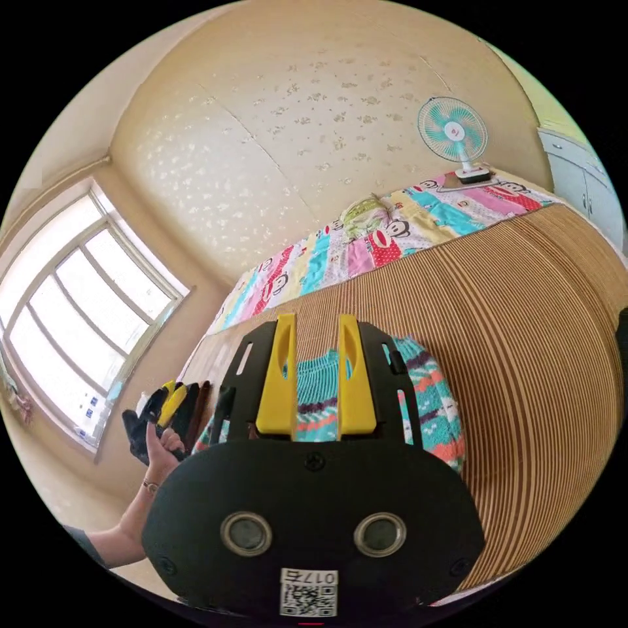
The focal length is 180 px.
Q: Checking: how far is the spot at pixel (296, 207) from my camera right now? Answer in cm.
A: 132.3 centimeters or so.
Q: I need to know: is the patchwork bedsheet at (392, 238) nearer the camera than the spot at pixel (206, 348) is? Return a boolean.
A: True
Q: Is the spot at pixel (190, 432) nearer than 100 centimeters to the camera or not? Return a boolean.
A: True
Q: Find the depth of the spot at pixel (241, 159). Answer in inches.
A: Roughly 41.2 inches.
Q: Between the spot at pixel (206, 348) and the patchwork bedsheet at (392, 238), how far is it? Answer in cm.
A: They're about 130.3 centimeters apart.
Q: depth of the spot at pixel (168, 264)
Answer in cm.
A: Looks like 162.6 centimeters.
